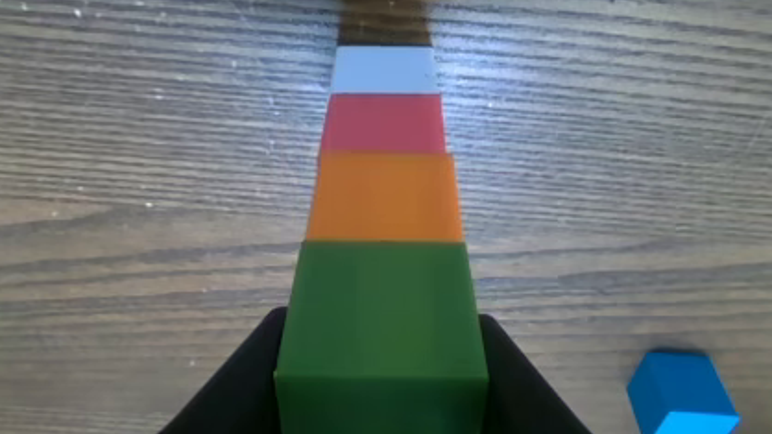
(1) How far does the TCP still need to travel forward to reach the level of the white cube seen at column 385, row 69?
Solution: 70 mm
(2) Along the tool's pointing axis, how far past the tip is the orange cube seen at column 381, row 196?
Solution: 20 mm
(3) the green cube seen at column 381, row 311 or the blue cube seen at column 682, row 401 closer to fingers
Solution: the green cube
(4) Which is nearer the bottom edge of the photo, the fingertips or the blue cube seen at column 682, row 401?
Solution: the blue cube seen at column 682, row 401
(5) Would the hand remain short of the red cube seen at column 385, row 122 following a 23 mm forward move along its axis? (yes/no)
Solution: yes
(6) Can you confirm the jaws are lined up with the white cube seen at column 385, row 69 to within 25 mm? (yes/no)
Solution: yes
